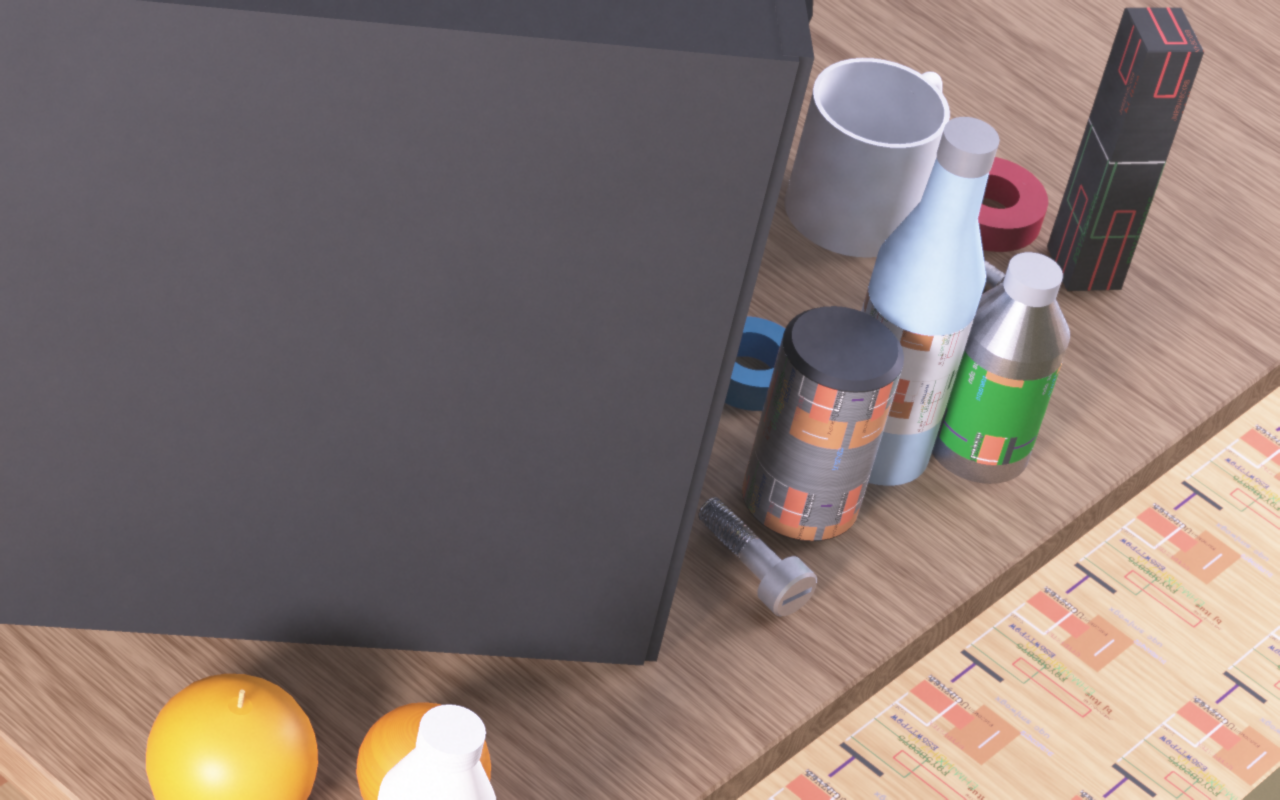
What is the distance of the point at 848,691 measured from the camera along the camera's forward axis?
6.725 ft

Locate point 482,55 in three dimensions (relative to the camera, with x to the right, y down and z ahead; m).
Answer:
(-0.071, -0.155, 1.742)

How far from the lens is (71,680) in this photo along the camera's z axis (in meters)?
1.956

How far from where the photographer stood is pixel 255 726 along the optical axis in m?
1.855

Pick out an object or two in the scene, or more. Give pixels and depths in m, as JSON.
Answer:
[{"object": "bolt", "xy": [773, 572], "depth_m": 2.061}, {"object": "can", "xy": [822, 423], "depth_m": 2.056}]

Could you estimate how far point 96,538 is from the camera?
1937mm

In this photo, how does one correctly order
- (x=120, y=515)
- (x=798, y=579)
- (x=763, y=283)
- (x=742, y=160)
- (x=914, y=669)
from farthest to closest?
(x=914, y=669), (x=763, y=283), (x=798, y=579), (x=120, y=515), (x=742, y=160)

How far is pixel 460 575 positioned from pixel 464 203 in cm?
25.1

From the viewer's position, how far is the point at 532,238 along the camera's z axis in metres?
1.820

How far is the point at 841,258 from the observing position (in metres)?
2.301

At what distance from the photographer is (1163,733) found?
3.033 m

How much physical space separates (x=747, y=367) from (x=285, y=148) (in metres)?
0.508

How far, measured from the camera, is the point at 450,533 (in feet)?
6.408

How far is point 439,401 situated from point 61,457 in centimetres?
18.8

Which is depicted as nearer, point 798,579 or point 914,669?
point 798,579

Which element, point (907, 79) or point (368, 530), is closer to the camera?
point (368, 530)

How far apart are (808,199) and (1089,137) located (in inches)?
6.67

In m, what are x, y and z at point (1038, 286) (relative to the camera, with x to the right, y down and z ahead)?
(0.216, -0.062, 2.101)
